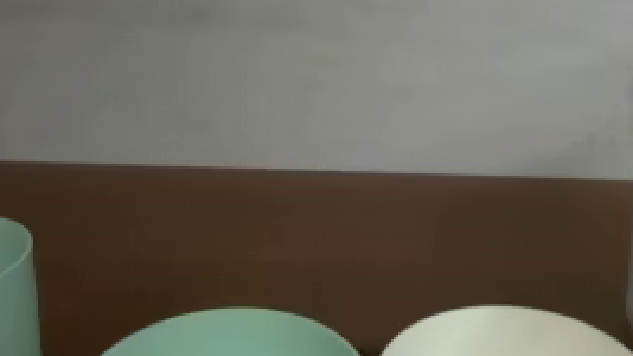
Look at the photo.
Query: Which lies at the greater depth: pixel x=463, y=331 or pixel x=243, y=62? Return JSON.
Result: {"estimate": "pixel x=243, y=62"}
Query: Let me know whether pixel x=420, y=238 is farther from the camera than 30 cm. Return JSON.
Result: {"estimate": true}
Query: I want to know how far pixel x=593, y=39 is from the camera. Report lengths in centimeters. Return JSON.
Result: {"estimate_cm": 56.8}
Query: Is pixel x=551, y=283 more distant from the camera than 89 cm? Return JSON.
Result: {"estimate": false}
